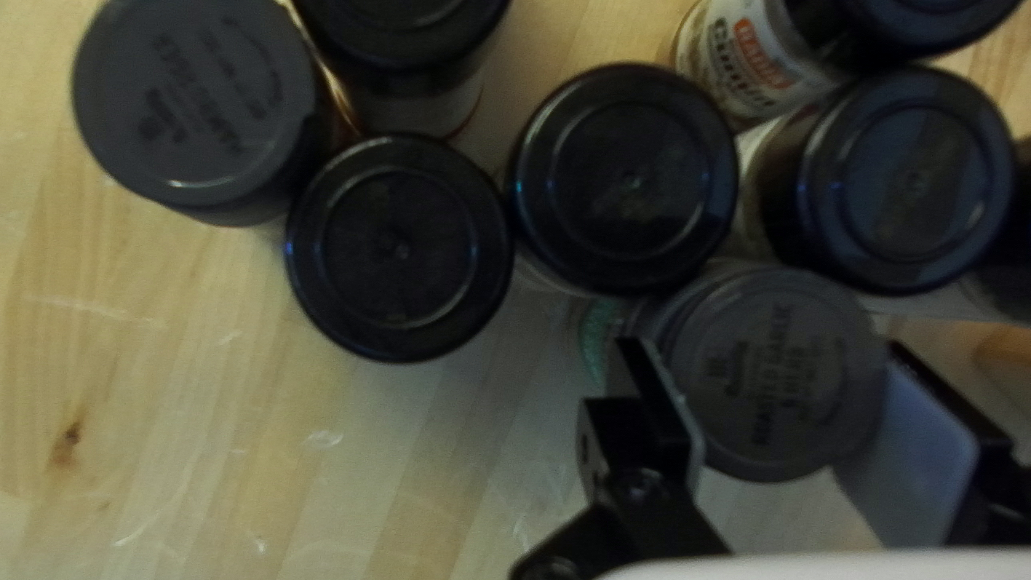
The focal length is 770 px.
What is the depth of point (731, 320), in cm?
14.5
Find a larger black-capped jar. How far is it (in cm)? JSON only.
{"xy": [199, 91], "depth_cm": 13.7}
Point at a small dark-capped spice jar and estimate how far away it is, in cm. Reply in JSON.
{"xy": [398, 244], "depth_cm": 14.6}
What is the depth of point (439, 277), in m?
0.147
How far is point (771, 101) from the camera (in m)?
0.186
